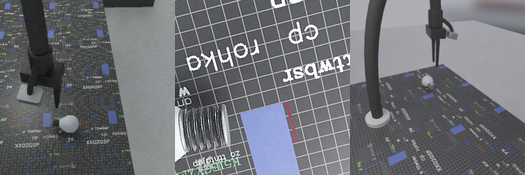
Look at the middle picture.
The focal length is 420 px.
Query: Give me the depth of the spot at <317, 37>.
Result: 26.5 cm
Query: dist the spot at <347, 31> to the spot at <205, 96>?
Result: 9.8 cm
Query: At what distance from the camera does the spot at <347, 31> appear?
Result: 26.5 cm
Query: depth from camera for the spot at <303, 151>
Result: 27.9 cm
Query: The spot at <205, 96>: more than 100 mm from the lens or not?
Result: yep
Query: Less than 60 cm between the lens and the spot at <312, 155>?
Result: yep
